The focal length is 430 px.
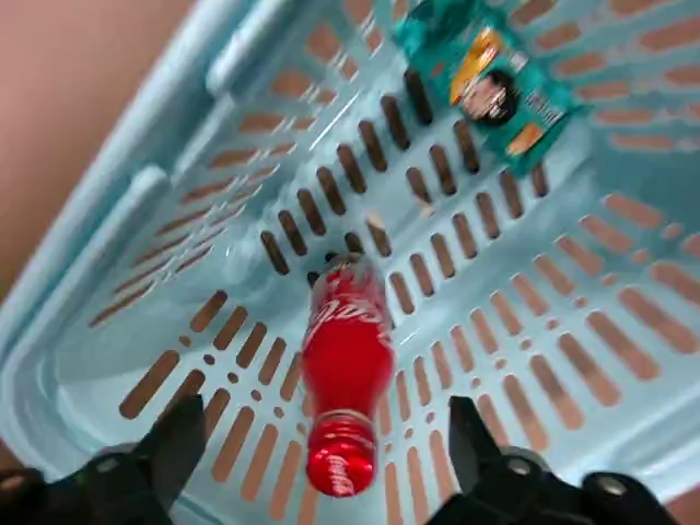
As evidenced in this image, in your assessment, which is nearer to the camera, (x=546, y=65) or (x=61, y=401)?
(x=61, y=401)

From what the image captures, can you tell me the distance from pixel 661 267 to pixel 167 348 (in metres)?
0.271

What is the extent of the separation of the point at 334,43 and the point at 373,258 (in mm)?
169

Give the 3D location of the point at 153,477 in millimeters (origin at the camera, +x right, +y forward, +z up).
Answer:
(-50, 107, -53)

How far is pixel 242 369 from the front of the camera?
11.32 inches

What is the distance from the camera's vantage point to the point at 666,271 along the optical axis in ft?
0.676

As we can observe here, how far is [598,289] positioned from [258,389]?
217 millimetres

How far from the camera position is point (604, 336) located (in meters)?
0.207

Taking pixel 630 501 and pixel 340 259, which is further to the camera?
pixel 340 259

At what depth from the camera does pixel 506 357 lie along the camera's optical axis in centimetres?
25.2

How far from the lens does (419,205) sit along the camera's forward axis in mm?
311

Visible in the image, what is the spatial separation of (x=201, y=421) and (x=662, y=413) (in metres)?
0.165

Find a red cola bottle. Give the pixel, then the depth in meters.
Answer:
(345, 399), 0.180 meters

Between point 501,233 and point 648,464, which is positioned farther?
point 501,233

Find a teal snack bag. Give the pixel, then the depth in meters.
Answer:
(487, 77), 0.247 meters

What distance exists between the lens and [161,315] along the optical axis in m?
0.253

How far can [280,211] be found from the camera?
318 mm

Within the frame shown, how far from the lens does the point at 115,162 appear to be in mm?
129

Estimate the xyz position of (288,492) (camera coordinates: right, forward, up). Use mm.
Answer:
(-38, 249, -132)
